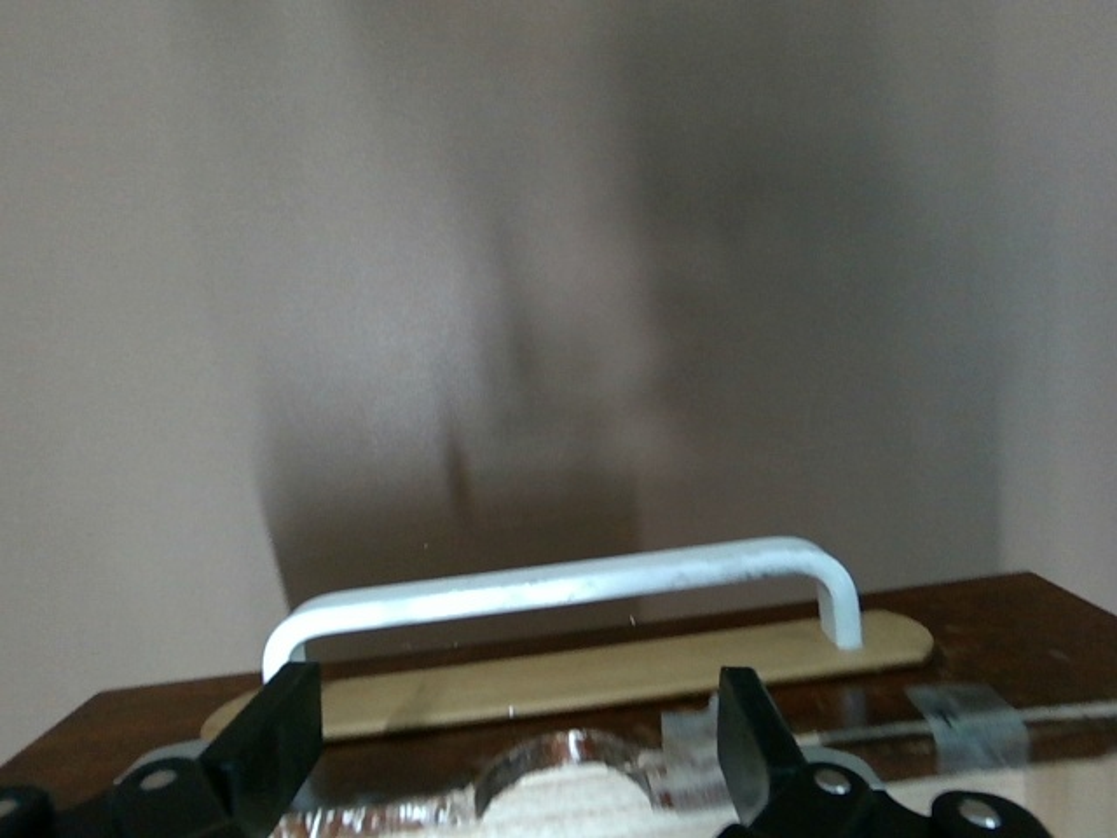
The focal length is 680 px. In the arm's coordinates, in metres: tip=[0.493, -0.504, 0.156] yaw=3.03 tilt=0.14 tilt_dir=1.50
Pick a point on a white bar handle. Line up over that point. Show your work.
White bar handle: at (566, 592)
Spot straight below the gripper: (539, 476)
Offset right in the image ~ 0.012 m
Offset up in the image ~ 0.011 m, after correcting for the viewing angle (in raw pixels, the point is below the landing spot)
Image right, in the arm's axes = (cos(yaw), sin(yaw)) = (cos(3.03), sin(3.03)) = (-0.994, 0.111)
Image up, in the arm's axes = (-sin(yaw), cos(yaw)) = (-0.111, -0.994)
Move = offset right * image right + offset up * image up = 0.012 * (-0.994, 0.111) + 0.011 * (-0.111, -0.994) = (-0.013, -0.010) m
Target = tip + move = (0.493, -0.504) + (-0.013, -0.010) = (0.480, -0.514) m
Distance to move = sqrt((-0.013)**2 + (-0.010)**2) = 0.016 m
Already lined up (within 0.02 m)? 0.016 < 0.02, so yes
